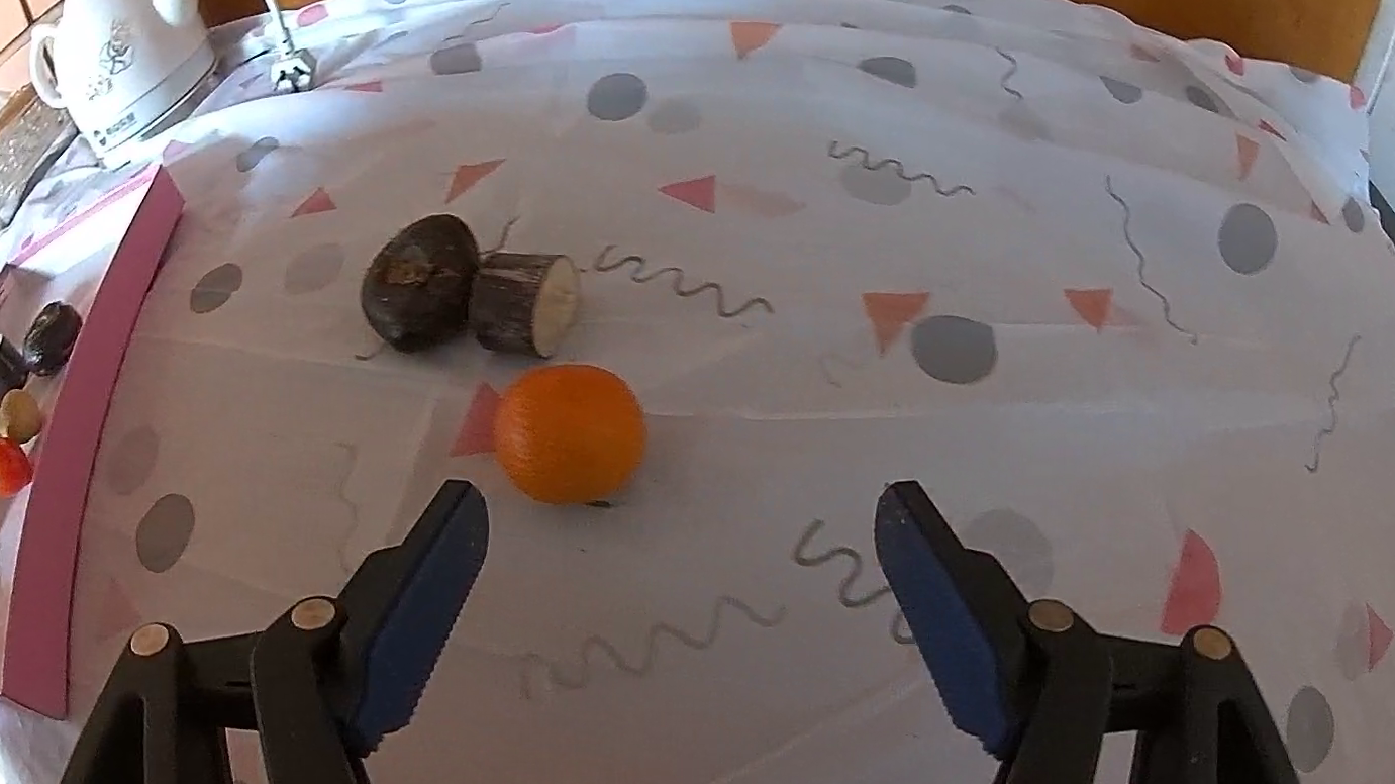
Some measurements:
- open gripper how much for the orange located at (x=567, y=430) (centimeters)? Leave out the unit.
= 3.8
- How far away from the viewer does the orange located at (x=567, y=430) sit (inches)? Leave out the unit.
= 5.8
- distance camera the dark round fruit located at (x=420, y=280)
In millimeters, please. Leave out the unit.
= 192
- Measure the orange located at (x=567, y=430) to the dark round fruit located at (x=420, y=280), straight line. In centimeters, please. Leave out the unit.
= 8.3
